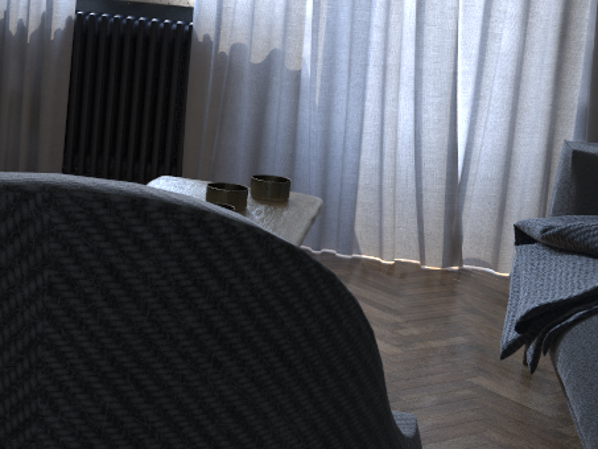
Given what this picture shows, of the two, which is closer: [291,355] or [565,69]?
[291,355]

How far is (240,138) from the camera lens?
4.12m

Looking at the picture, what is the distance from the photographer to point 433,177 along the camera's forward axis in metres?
4.01

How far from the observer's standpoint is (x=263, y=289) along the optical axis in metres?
0.69

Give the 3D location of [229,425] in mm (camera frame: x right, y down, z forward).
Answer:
(-43, 121, 713)

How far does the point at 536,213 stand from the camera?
409cm

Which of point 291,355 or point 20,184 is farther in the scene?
point 291,355

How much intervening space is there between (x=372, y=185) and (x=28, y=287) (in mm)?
3474

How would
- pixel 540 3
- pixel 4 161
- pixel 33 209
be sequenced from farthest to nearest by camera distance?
1. pixel 4 161
2. pixel 540 3
3. pixel 33 209

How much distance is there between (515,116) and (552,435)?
62.1 inches

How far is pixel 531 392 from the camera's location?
9.57ft

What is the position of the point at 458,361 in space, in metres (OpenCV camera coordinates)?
(0.41, 0.35, 3.09)

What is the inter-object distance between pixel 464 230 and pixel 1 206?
354cm

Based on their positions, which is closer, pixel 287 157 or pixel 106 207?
pixel 106 207

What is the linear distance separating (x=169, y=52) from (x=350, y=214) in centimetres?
87

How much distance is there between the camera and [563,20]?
395 cm

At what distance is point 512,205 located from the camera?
13.3 ft

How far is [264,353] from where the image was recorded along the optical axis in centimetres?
70

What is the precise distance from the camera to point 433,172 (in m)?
4.01

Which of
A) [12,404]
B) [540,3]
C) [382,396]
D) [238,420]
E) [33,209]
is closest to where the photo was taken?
[33,209]

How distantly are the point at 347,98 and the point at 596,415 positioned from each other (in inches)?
89.9

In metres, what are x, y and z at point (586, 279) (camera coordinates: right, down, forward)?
(0.56, 0.11, 2.38)

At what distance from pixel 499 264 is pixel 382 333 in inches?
37.9
